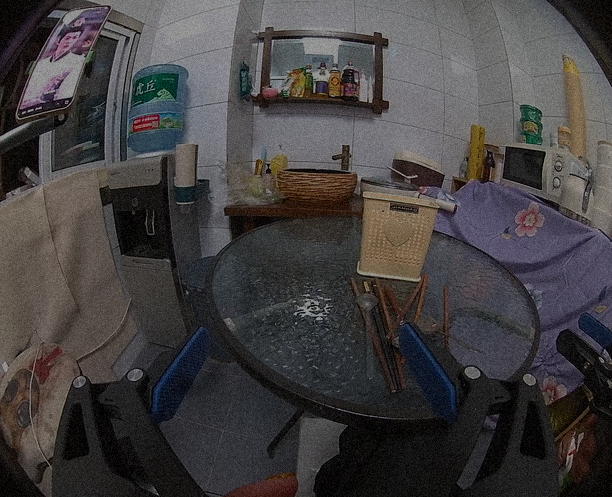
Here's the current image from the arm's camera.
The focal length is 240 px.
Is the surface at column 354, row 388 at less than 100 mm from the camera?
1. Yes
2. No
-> 2.
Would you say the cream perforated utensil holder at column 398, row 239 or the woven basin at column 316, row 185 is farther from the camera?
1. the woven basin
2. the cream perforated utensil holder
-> 1.
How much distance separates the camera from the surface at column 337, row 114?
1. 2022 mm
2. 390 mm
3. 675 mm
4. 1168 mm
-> 4.
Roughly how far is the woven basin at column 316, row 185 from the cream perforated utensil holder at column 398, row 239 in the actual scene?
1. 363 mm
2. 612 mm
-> 2.
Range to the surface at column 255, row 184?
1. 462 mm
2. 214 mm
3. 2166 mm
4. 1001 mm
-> 4.
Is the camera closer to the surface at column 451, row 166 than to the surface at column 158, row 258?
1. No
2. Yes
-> 1.
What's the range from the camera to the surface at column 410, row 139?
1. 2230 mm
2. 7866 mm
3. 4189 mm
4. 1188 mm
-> 4.
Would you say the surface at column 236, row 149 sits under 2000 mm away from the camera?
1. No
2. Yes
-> 2.
